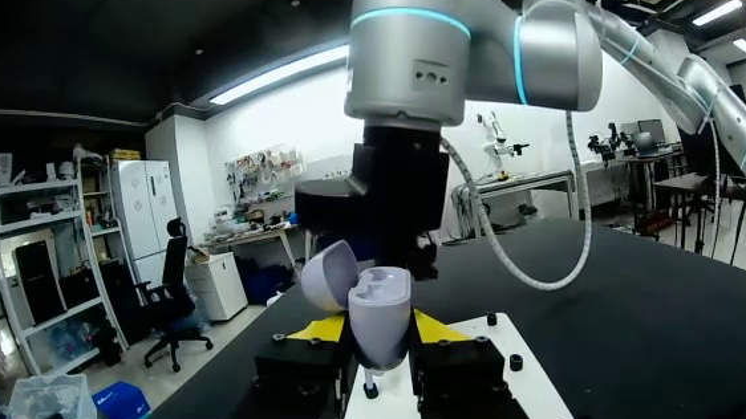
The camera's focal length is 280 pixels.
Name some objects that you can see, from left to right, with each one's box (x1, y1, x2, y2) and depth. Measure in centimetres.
- black office chair: [135, 217, 214, 371], 160.0 cm
- white drawer cabinet: [185, 252, 247, 321], 221.3 cm

